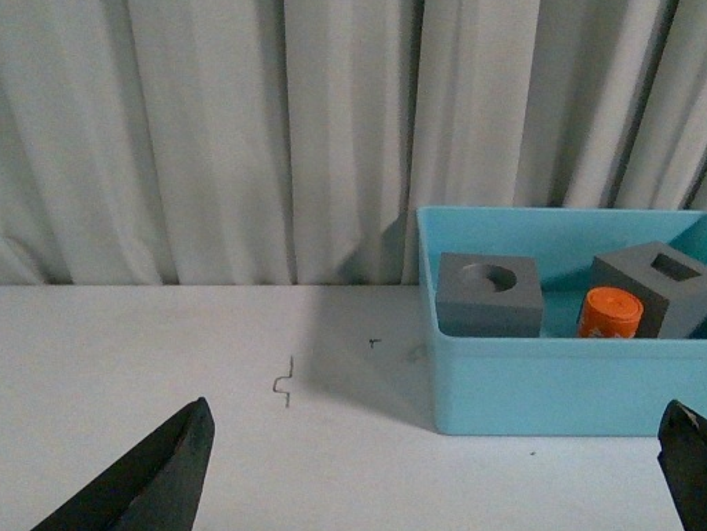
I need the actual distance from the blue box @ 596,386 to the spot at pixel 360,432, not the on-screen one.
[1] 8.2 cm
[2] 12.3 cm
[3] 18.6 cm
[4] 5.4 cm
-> 3
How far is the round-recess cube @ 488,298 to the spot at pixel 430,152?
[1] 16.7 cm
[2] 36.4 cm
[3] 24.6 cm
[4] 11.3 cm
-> 1
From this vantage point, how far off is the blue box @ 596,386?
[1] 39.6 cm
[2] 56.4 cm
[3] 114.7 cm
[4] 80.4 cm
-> 1
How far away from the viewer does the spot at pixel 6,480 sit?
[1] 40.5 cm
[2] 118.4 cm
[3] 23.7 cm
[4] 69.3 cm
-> 1
